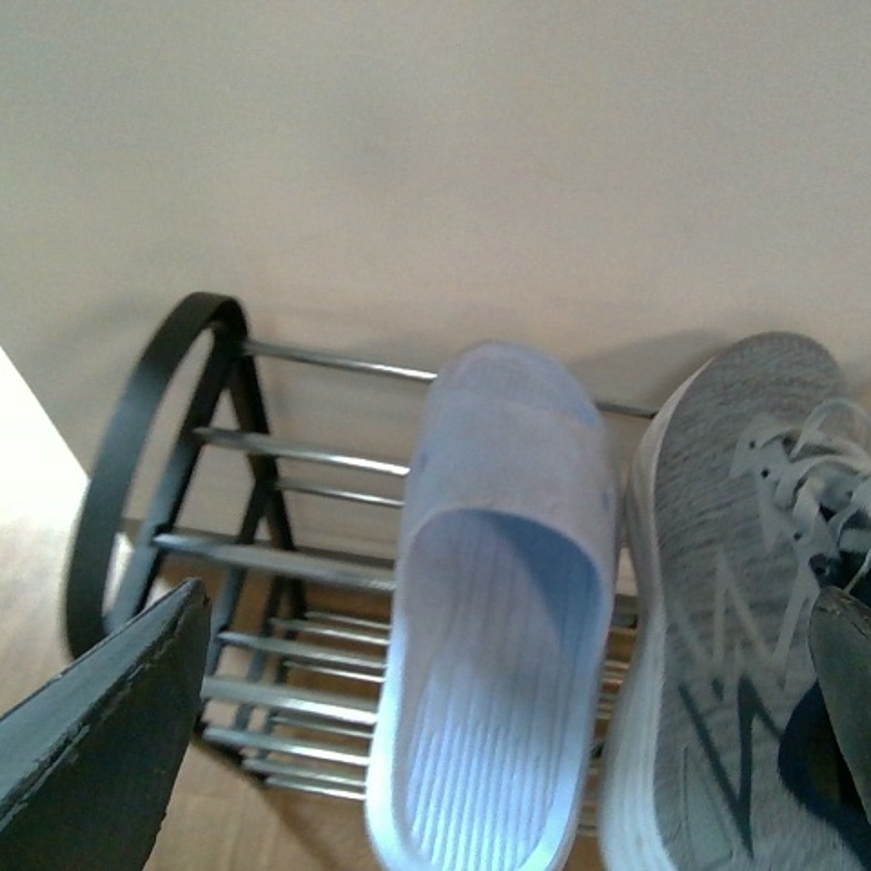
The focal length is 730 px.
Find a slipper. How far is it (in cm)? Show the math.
Location: (498, 599)
Opposite edges: (394, 600), (608, 628)
Size in pixels = sqrt((608 - 394)^2 + (628 - 600)^2) = 216 px
Real size: about 8.8 cm
Depth = focal length * real size / size in pixels = 730 * 8.8 / 216 = 29.7 cm
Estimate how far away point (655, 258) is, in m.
0.349
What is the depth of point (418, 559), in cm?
31.0
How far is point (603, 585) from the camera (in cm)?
29.0
